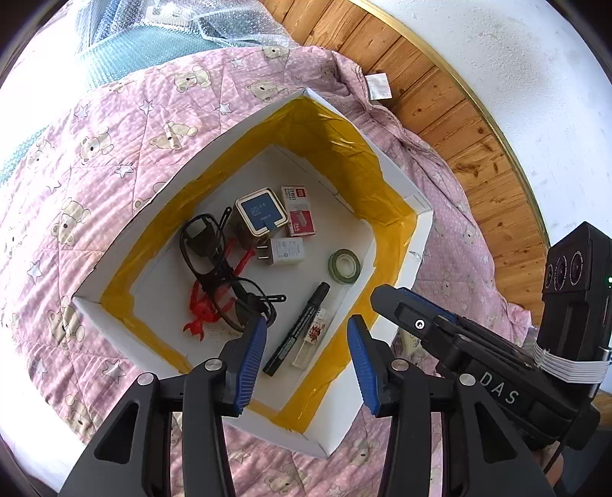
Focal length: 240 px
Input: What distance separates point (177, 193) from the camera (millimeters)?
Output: 170
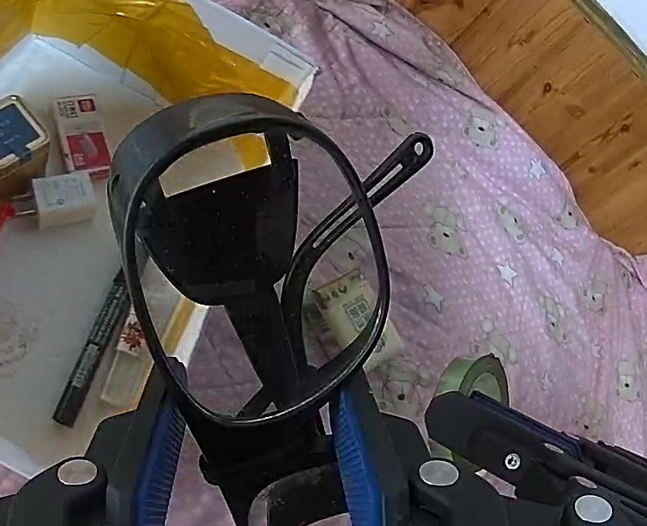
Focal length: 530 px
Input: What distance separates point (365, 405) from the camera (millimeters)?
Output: 105
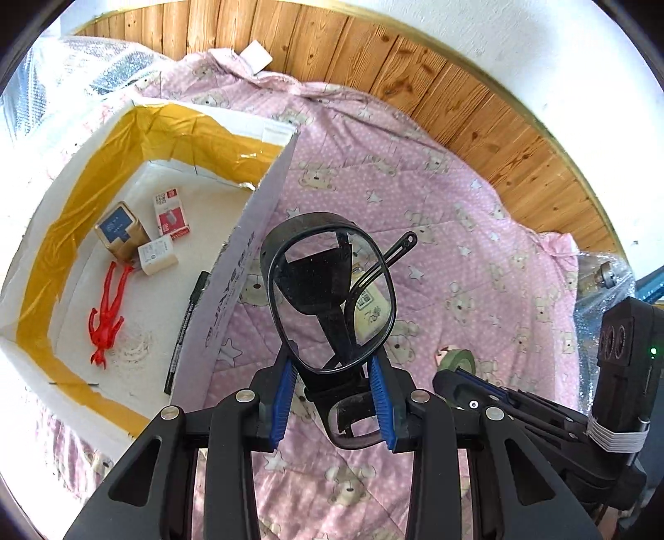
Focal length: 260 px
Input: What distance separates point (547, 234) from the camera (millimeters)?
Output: 465
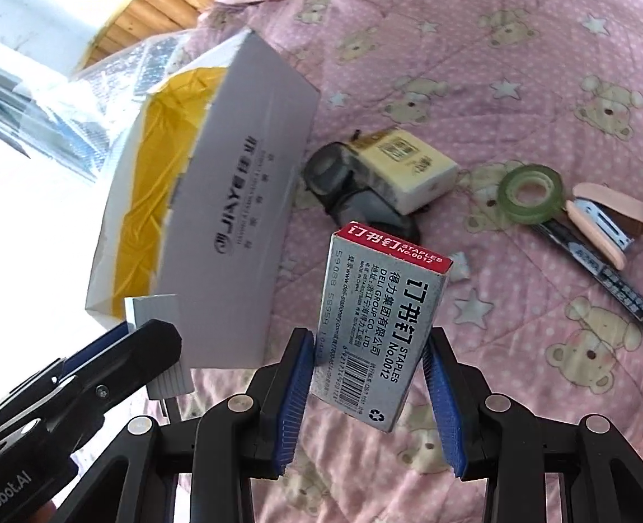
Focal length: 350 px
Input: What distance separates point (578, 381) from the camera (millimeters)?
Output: 166
